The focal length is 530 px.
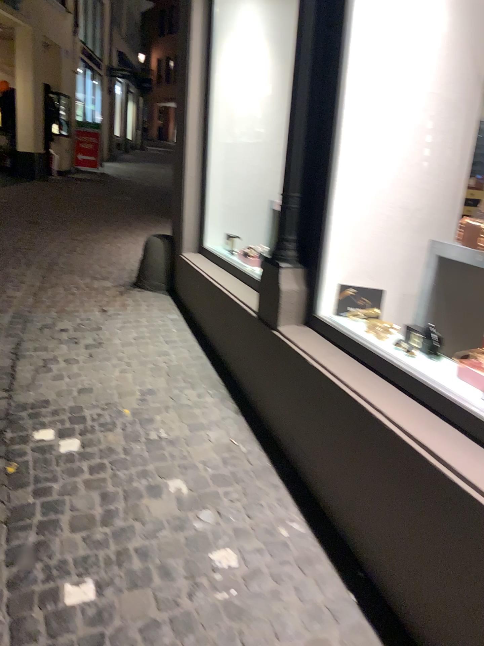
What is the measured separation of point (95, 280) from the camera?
4555 mm

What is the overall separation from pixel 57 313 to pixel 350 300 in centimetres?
232

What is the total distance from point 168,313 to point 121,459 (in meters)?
1.95

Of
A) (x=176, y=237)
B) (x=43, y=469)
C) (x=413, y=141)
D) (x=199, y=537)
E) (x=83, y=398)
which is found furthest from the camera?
(x=176, y=237)

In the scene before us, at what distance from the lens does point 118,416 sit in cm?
264

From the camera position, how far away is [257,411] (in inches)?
108

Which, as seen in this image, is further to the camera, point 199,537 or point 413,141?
point 413,141

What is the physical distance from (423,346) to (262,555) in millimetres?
1301

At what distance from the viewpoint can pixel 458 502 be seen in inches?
54.2

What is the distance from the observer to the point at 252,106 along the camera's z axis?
4.12m

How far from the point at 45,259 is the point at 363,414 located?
3.85 metres

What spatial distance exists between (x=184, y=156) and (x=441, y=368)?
2.86 m

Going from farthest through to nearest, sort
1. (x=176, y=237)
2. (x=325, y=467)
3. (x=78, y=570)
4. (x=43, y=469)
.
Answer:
1. (x=176, y=237)
2. (x=43, y=469)
3. (x=325, y=467)
4. (x=78, y=570)

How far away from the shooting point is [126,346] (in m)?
3.50

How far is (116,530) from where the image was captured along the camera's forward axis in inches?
74.6

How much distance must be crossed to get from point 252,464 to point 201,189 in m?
2.54

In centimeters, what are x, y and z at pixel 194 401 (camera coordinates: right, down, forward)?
(-25, 46, 286)

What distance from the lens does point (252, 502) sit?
210cm

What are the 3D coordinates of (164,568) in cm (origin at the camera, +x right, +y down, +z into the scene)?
(-25, 82, 174)

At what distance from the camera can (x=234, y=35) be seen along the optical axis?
3.97m

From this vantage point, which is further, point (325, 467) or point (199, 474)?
point (199, 474)

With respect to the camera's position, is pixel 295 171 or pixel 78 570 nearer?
pixel 78 570

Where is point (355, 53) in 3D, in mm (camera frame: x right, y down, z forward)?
(477, -1095, 2230)
